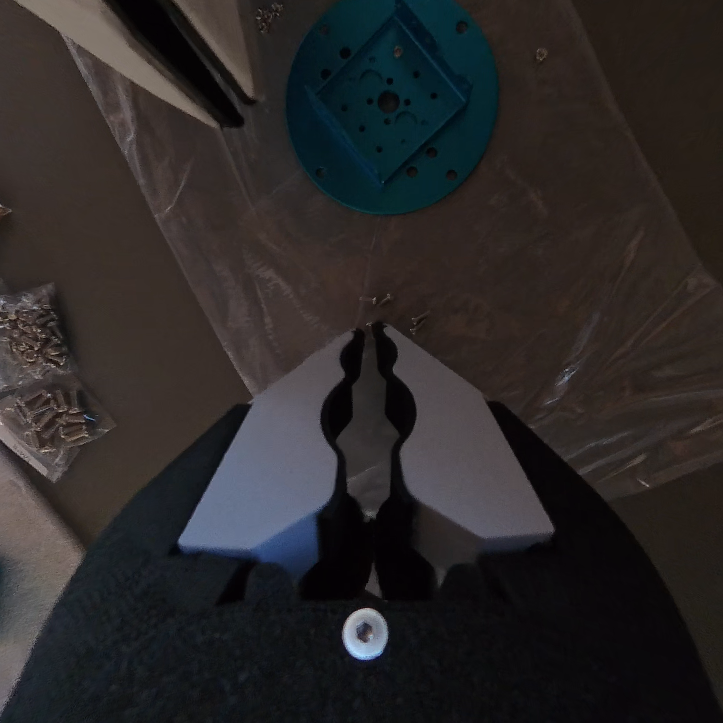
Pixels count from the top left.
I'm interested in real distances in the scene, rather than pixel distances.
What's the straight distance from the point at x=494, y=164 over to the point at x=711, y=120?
It comes to 78 millimeters.

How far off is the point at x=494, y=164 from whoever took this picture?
Looks like 146 millimeters.

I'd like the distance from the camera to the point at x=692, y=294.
Roughly 141 millimeters.

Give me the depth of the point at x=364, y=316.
Estimated at 156 millimeters.

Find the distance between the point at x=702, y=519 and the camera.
Its depth is about 145 millimeters.

